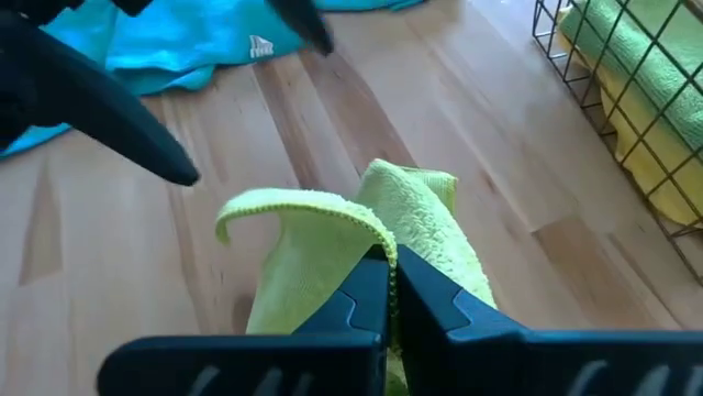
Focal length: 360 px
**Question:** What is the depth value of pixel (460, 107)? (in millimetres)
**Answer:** Approximately 298 millimetres

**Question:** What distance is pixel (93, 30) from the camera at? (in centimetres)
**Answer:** Approximately 33.8 centimetres

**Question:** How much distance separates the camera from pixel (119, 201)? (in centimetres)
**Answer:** Approximately 28.2 centimetres

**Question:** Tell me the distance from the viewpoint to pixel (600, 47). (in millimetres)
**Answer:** Approximately 241 millimetres

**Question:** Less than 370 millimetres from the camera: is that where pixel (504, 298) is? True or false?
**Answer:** True

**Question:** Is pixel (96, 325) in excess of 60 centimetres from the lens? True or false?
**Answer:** False

